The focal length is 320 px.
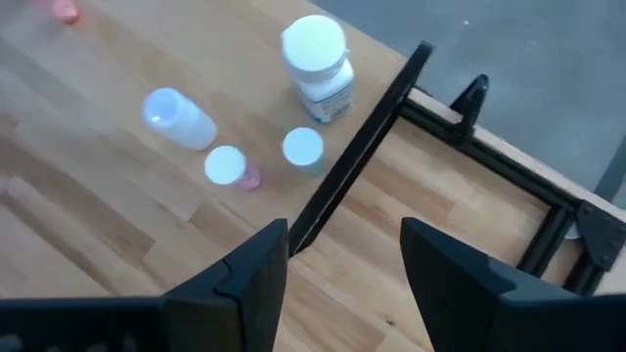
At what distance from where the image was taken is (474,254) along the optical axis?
7.7 centimetres

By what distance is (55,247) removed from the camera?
42.5cm

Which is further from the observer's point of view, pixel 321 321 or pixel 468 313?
pixel 321 321

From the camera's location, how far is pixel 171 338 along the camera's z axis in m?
0.037

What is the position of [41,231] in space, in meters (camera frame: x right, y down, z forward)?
(-0.382, 0.074, 0.430)

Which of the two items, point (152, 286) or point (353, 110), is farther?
point (152, 286)

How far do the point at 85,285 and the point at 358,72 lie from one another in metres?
0.438

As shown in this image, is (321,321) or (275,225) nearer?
(275,225)

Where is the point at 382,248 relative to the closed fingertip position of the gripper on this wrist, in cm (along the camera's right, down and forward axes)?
(7.0, 7.3, 29.7)

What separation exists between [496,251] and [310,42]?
34.7cm

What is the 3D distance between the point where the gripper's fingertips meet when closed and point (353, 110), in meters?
0.183

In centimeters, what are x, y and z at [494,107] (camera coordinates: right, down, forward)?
(72.1, -29.0, 130.3)

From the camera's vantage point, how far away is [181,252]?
41.7cm

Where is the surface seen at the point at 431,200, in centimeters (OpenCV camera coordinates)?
(14.3, 3.0, 40.6)

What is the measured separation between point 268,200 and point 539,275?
33.2 cm

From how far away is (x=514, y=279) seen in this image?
6.4cm

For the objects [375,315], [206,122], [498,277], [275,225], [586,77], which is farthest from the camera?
[586,77]

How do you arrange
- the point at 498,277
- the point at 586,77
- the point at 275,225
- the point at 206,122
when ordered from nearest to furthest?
the point at 498,277 → the point at 275,225 → the point at 206,122 → the point at 586,77

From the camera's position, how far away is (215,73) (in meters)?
0.289

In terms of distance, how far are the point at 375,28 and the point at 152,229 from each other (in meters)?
1.283

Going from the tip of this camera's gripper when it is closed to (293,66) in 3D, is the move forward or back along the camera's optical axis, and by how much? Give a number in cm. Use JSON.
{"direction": "forward", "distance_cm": 8.9}

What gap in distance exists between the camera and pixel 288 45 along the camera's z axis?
198 millimetres

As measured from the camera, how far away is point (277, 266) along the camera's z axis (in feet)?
0.283

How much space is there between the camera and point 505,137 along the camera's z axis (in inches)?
50.52

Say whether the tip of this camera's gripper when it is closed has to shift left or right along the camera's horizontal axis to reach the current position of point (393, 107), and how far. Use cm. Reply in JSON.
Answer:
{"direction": "right", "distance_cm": 4.6}

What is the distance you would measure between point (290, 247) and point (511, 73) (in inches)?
57.13

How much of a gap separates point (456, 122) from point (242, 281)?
15.61 inches
